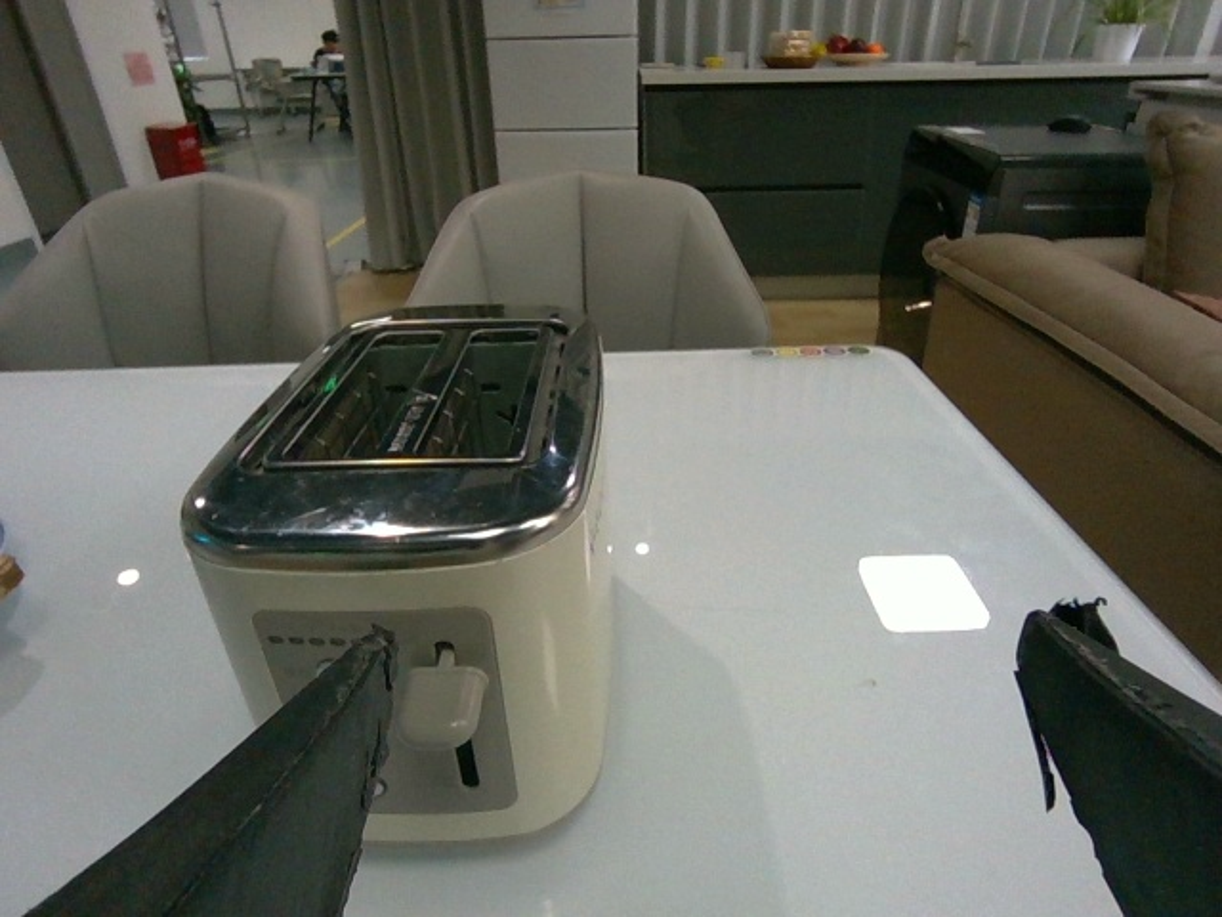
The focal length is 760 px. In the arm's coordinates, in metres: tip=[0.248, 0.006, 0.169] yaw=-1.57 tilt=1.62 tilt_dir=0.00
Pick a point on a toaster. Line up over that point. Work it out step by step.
Toaster: at (411, 575)
Where the gripper would land: below the picture
Offset right in the picture ≈ -0.078 m
Offset up in the picture ≈ 0.128 m
Picture right, in the arm's axes = (cos(yaw), sin(yaw)) = (cos(-1.57), sin(-1.57)) = (0.001, -1.000)
Picture up, in the arm's axes = (-sin(yaw), cos(yaw)) = (1.000, 0.001)
Move = offset right * picture right + offset up * picture up = -0.078 * (0.001, -1.000) + 0.128 * (1.000, 0.001) = (0.128, 0.078) m
New position = tip + move = (0.248, 0.006) + (0.128, 0.078) = (0.376, 0.084) m
Length of the move = sqrt(0.128^2 + 0.078^2) = 0.150 m
Lined up before moving (within 0.02 m)? 0.150 >= 0.02, so no
